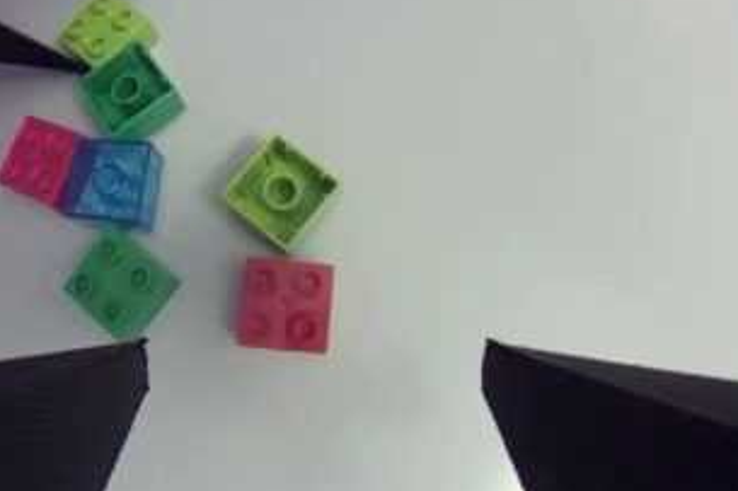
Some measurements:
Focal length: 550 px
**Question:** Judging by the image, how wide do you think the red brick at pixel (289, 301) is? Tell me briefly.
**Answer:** 3.3 centimeters

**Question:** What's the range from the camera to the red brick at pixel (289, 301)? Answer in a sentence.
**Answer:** It's roughly 18.9 centimeters from the lens.

